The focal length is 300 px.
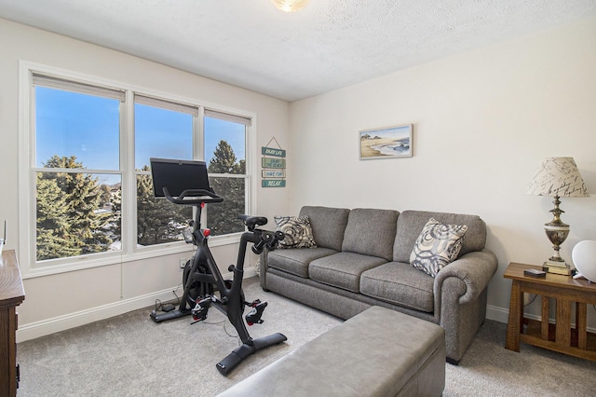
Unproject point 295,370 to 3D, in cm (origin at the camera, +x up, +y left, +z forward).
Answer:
(-74, 1, 130)

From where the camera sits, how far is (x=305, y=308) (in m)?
3.07

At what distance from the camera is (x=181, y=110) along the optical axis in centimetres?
338

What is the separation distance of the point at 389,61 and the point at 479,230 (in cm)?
189

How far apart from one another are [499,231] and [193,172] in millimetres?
2919

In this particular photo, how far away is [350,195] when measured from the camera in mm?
3889

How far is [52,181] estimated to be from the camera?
8.48ft

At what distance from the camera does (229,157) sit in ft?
12.8

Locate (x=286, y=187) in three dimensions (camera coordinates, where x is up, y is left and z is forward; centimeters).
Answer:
(16, 18, 458)

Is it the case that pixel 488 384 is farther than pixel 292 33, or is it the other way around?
pixel 292 33

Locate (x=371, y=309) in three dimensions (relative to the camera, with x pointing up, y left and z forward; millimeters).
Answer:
(-722, -474, 1947)

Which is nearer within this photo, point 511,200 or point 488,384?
point 488,384

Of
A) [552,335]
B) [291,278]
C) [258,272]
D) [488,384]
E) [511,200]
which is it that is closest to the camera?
[488,384]

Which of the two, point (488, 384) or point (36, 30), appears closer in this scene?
point (488, 384)

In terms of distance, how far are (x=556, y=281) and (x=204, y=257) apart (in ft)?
8.80

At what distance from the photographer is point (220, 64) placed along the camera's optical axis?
3203mm

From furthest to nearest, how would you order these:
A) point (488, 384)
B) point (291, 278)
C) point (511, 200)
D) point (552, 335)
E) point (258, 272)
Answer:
1. point (258, 272)
2. point (291, 278)
3. point (511, 200)
4. point (552, 335)
5. point (488, 384)

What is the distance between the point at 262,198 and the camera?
4230 millimetres

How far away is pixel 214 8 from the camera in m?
2.19

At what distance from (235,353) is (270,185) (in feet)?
8.37

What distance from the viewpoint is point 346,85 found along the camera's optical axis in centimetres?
384

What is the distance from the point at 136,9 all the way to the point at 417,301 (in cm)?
301

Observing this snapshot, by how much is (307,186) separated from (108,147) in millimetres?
2486
